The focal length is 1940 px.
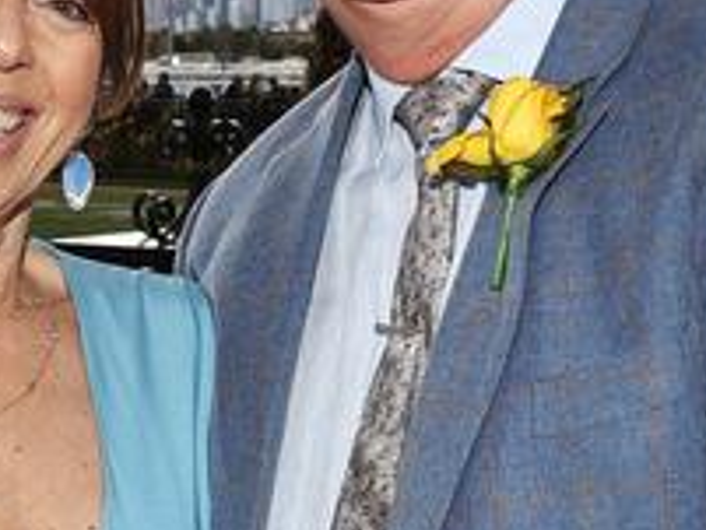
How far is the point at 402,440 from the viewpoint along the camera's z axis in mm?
1882

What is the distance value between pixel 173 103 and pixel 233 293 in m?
38.6

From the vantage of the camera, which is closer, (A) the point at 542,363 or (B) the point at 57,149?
(A) the point at 542,363

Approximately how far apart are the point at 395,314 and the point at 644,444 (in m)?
0.31

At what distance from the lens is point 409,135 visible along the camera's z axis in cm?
209

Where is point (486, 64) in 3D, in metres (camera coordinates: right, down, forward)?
(0.14, -0.21, 2.08)

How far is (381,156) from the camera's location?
7.20ft

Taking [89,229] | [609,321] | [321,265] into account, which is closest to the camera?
[609,321]

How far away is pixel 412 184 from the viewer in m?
2.10

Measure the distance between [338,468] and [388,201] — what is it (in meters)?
0.32

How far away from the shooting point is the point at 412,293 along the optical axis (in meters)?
1.94

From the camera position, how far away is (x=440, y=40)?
2.14 metres

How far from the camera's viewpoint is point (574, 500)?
1765 mm

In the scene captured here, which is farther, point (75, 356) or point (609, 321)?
point (75, 356)

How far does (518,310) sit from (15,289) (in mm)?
850

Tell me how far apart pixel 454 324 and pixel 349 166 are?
19.5 inches

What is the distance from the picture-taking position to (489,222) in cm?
189

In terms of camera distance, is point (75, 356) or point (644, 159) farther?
point (75, 356)

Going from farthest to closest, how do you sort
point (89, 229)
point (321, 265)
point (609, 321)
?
point (89, 229) → point (321, 265) → point (609, 321)

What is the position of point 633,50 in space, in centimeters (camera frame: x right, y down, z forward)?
(28, -21, 194)

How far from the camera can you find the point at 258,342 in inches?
88.9

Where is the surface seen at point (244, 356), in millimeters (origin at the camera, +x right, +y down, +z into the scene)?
(-128, 107, 2281)

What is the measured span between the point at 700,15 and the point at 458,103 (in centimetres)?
26
